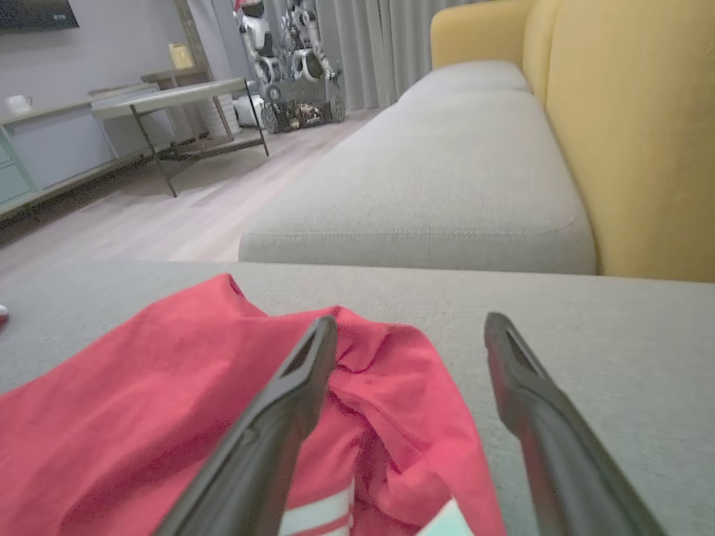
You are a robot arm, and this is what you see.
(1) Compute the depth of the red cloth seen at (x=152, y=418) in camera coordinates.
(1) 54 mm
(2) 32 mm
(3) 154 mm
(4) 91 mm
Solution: (3)
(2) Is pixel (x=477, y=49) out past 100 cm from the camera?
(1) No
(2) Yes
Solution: (2)
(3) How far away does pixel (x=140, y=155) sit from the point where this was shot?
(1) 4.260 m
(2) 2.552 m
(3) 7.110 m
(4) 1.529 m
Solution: (2)
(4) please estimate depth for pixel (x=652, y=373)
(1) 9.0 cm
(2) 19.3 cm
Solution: (2)
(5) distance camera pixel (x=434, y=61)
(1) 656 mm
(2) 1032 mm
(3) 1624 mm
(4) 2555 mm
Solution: (4)
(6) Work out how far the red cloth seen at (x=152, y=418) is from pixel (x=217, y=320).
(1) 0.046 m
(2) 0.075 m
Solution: (1)
